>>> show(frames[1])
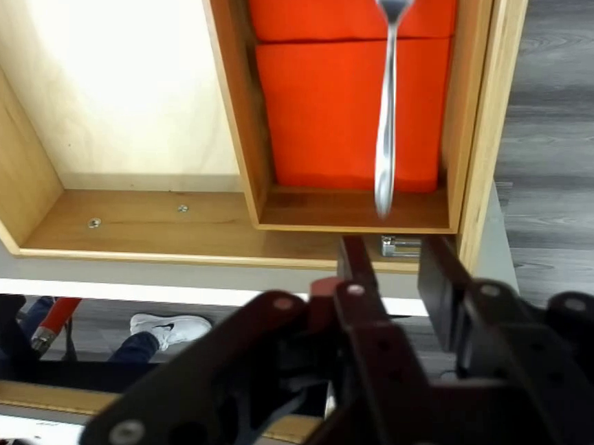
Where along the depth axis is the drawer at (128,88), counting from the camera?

The drawer at (128,88) is at a depth of 40.5 cm.

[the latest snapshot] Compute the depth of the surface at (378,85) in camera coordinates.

The depth of the surface at (378,85) is 34.8 cm.

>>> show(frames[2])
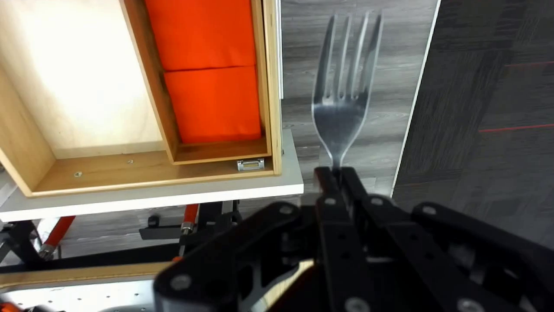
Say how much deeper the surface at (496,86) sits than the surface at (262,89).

The front-to-back separation from the surface at (262,89) back to the surface at (496,86) is 97.6 cm.

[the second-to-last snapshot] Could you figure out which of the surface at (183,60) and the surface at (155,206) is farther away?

Of the surface at (183,60) and the surface at (155,206), the more distant from the viewpoint is the surface at (155,206).

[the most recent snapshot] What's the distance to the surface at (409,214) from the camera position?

From the lens, the surface at (409,214) is about 12.4 cm away.

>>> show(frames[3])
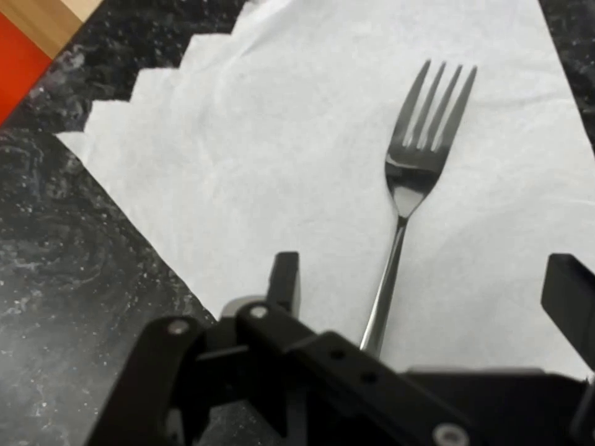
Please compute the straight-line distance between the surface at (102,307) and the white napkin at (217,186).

Taking depth into account, the surface at (102,307) and the white napkin at (217,186) are 9.6 cm apart.

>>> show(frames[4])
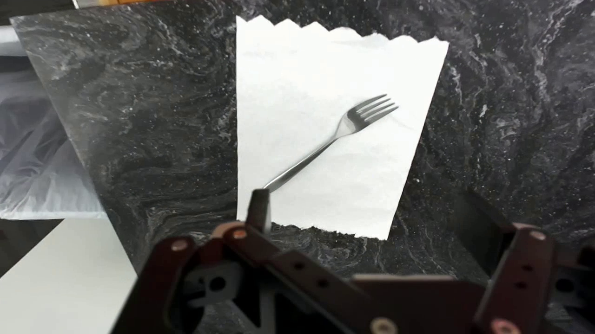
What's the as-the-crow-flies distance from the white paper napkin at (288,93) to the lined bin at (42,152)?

Taking depth into account, the white paper napkin at (288,93) and the lined bin at (42,152) are 74.6 cm apart.

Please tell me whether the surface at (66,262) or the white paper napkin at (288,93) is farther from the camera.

Of the surface at (66,262) and the white paper napkin at (288,93), the one farther from the camera is the surface at (66,262).

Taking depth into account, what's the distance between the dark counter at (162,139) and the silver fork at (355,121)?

Measured in 3D, the distance from the dark counter at (162,139) to the silver fork at (355,121) is 22.4 cm.

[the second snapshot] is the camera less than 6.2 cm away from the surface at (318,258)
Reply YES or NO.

NO

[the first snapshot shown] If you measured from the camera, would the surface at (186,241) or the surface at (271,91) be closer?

Checking the surface at (186,241) against the surface at (271,91), the one with less depth is the surface at (271,91).

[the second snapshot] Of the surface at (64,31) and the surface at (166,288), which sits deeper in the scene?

Given the surface at (64,31) and the surface at (166,288), the farther one from the lens is the surface at (64,31).

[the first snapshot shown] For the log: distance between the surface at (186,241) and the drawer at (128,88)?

Measured point to point, the surface at (186,241) and the drawer at (128,88) are 13.1 cm apart.

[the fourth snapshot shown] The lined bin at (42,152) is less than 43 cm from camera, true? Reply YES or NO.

NO

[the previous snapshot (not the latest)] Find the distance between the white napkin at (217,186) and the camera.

Seen from the camera, the white napkin at (217,186) lies at a depth of 21.0 cm.

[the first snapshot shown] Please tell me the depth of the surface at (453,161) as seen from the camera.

From where the picture was taken, the surface at (453,161) is about 35.7 cm away.

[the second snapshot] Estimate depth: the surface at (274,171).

The range from the camera to the surface at (274,171) is 48.8 cm.

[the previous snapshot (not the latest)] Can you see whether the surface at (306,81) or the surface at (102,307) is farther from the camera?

From the camera's viewpoint, the farther of the surface at (306,81) and the surface at (102,307) is the surface at (102,307).

